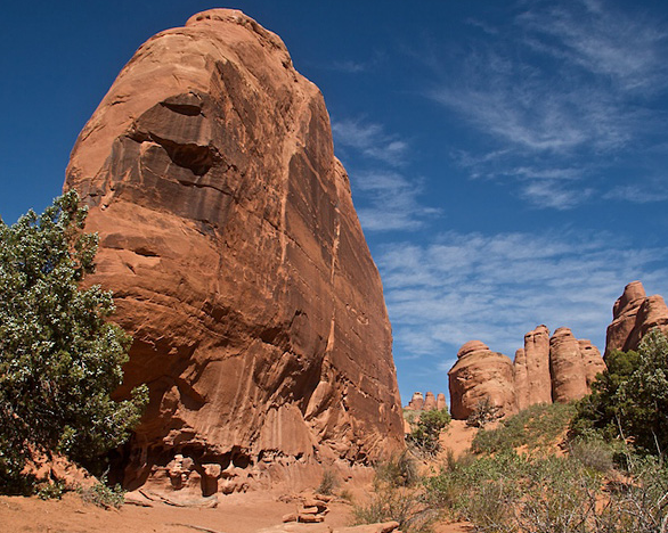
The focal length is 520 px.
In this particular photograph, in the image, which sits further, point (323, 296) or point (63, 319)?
point (323, 296)

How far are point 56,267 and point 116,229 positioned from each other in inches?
56.1

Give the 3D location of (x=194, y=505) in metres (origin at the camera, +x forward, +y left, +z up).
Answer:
(10.20, 2.74, -4.68)

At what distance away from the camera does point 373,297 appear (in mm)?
25251

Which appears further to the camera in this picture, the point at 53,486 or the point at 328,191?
the point at 328,191

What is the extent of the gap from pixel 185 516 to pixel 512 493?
5.55 m

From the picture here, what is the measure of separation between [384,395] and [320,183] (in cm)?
1068

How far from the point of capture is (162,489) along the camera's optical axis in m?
10.1

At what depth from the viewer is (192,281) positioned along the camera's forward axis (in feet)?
33.9

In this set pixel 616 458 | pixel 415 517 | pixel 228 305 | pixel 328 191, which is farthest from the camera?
pixel 328 191

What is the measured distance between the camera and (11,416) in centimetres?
798

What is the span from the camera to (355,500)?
13.8m

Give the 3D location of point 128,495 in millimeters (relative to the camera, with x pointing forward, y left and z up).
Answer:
(9475, 3739, -4175)

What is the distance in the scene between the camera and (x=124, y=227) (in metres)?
9.79

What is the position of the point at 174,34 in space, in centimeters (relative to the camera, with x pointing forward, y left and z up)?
(1290, 394, 575)

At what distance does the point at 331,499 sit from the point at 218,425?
331cm

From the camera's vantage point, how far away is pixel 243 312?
472 inches

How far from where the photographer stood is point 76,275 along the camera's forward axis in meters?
8.73

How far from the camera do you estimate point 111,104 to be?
1144cm

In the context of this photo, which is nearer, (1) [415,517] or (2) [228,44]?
(1) [415,517]

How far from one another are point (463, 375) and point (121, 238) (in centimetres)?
3567

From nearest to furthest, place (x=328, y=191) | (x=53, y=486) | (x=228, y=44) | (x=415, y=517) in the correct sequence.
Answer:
(x=53, y=486) < (x=415, y=517) < (x=228, y=44) < (x=328, y=191)

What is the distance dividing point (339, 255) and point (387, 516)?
40.8ft
